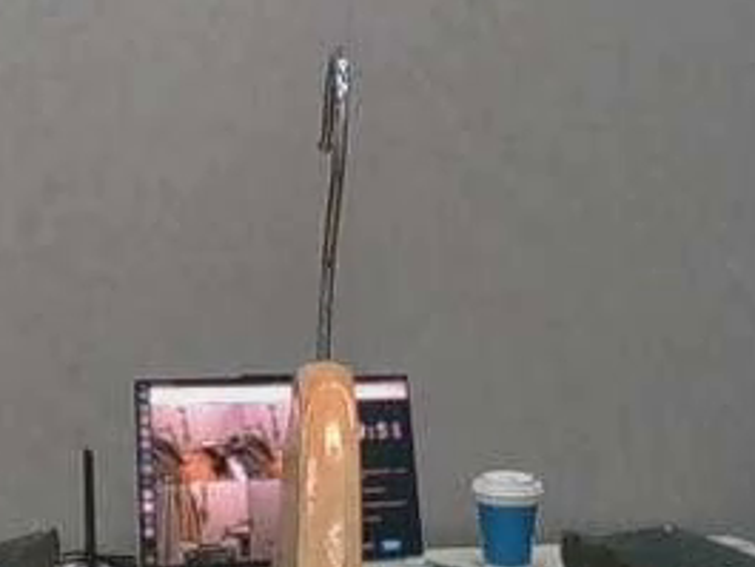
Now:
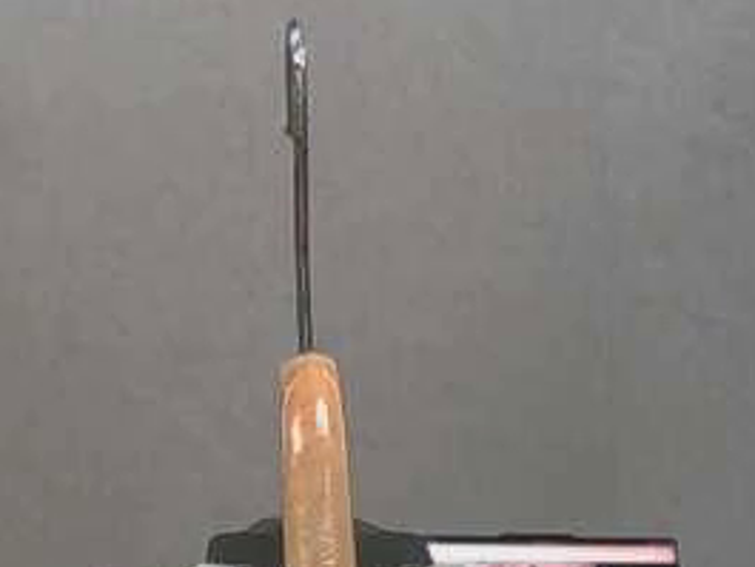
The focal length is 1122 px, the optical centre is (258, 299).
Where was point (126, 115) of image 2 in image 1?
out of view
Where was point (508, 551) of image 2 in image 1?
[246, 392]
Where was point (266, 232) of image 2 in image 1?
out of view
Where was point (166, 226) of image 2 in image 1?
out of view
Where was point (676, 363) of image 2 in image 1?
[416, 203]
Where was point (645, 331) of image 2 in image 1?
[387, 171]
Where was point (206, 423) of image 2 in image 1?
out of view
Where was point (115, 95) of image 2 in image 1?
out of view
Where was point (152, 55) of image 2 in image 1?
out of view
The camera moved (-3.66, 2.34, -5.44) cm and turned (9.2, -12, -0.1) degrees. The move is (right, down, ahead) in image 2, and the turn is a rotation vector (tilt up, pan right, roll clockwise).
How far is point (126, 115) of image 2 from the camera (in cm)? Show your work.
In image 1: out of view, so can't triangulate
Depth by eye ≈ 165.9 cm
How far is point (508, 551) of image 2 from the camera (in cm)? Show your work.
In image 1: (246, 392)
Lens distortion: small
With the camera's turn undone = (246, 392) rotated by (-9.2, 12, 0.1) degrees = (487, 582)
Shift in y = 582 - 551 = 31 px
Pixels from centre = 582 - 299 = 283 px
Depth = (focal length * move down - pixels from centre * move ahead) / shift = (1122 * 2.34 - 283 * (-5.44)) / 31 = (2625.48 - (-1539.52)) / 31 = 4165 / 31 = 134.4 cm
